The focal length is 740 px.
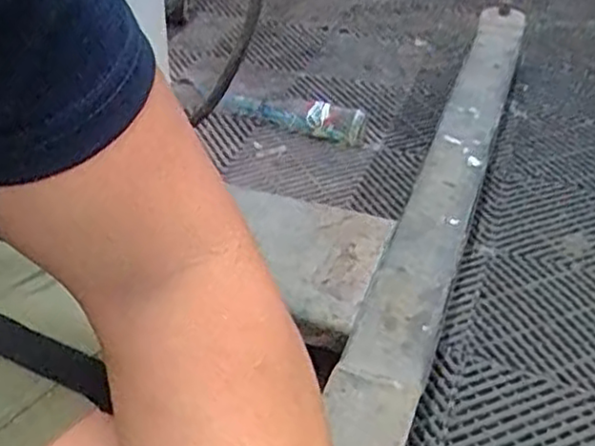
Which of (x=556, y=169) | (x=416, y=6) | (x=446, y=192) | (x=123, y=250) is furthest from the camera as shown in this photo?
(x=416, y=6)

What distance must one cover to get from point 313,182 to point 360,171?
0.077 meters

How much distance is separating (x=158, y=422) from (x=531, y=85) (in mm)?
1339

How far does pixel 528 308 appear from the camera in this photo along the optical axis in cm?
92.1

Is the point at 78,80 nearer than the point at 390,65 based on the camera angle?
Yes

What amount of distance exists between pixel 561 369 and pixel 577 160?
48.0cm

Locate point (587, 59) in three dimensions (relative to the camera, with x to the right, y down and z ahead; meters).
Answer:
(0.634, -0.357, 1.647)

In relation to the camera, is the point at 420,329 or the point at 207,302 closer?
the point at 207,302

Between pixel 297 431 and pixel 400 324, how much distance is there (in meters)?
0.413

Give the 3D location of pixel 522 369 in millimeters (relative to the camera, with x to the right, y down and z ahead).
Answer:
(252, 164, 844)

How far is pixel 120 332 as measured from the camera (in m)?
0.327

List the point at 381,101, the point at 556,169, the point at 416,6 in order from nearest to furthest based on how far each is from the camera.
1. the point at 556,169
2. the point at 381,101
3. the point at 416,6

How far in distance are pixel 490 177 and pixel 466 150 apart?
164mm

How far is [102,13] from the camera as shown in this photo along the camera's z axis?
0.293m

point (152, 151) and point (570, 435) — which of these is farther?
point (570, 435)

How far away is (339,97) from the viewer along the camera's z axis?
1.330m

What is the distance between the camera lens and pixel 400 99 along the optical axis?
1343mm

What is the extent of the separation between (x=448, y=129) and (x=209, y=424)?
33.38 inches

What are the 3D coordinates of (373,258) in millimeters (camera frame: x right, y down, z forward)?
(84, 40, 824)

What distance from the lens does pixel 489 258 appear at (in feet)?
3.271

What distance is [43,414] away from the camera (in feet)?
1.237

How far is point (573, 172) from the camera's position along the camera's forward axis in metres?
1.184

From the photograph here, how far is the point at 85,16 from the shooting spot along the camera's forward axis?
11.19 inches
